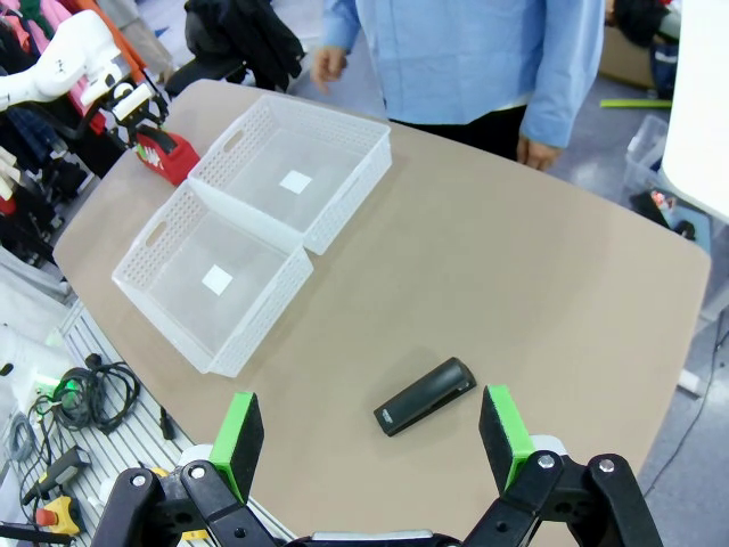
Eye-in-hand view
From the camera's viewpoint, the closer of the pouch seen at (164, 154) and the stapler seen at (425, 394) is the stapler.
